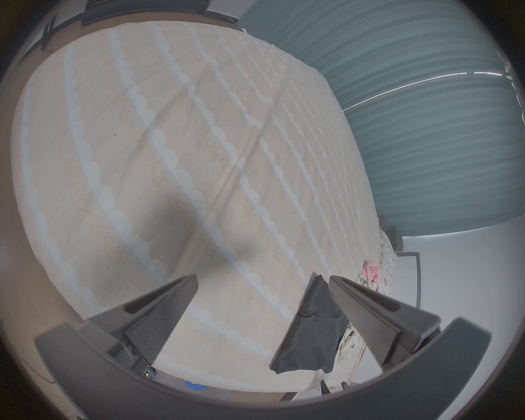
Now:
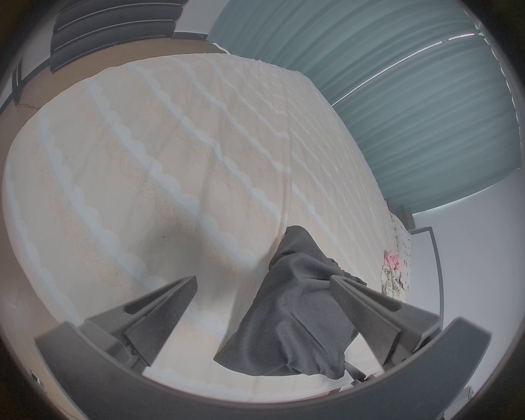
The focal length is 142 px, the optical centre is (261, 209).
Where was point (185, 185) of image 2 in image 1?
[151, 104]
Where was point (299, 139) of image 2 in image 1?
[286, 111]
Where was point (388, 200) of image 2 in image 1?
[381, 217]
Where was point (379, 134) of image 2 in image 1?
[385, 149]
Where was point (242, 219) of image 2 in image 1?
[191, 145]
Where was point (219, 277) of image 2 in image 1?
[146, 184]
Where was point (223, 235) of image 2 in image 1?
[166, 150]
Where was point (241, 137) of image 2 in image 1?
[221, 88]
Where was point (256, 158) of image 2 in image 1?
[228, 106]
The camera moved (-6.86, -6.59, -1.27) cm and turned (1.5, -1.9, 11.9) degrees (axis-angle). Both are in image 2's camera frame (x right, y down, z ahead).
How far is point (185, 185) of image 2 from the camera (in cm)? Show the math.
In image 1: (151, 104)
Lens distortion: too large to triangulate
Depth ~ 13.5 cm
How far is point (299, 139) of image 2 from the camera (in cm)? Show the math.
In image 1: (286, 111)
Lens distortion: too large to triangulate
Depth ~ 31.2 cm
